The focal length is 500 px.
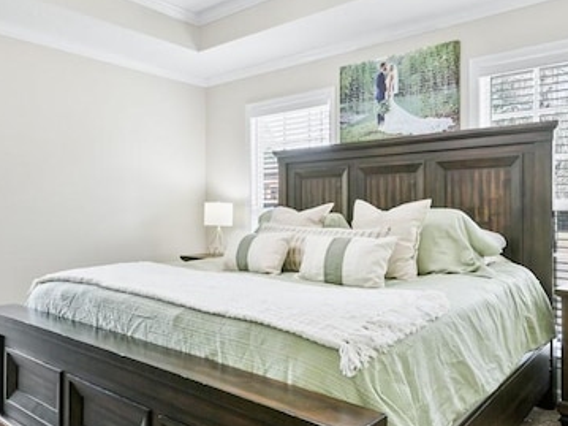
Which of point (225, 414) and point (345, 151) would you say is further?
point (345, 151)

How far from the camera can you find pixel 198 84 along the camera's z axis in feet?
16.5

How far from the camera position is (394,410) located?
1.38m

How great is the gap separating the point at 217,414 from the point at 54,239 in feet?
9.62

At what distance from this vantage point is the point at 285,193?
13.9 ft

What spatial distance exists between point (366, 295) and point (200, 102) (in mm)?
3641

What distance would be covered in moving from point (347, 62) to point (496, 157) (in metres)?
1.48

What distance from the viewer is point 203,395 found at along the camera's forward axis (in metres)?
1.49

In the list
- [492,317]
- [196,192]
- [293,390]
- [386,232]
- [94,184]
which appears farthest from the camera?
[196,192]

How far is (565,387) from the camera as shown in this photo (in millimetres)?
2611

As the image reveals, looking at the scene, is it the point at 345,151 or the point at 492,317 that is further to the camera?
the point at 345,151

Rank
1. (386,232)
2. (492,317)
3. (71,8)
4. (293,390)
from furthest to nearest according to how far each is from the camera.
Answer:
(71,8) → (386,232) → (492,317) → (293,390)

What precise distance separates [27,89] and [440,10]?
121 inches

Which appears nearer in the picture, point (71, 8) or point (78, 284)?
point (78, 284)

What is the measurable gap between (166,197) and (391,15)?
8.46ft

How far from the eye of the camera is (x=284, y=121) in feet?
14.9

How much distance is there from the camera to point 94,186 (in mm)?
4150

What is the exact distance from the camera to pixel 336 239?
2.58 metres

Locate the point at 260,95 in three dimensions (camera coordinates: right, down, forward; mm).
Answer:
(-228, -1105, 4658)

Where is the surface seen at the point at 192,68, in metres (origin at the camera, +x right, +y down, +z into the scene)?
(-0.87, -1.37, 4.67)

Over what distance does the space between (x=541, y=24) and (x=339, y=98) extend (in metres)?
1.53

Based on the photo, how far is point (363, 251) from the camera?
244cm

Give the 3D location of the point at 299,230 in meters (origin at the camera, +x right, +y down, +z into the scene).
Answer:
(0.09, 0.10, 3.00)
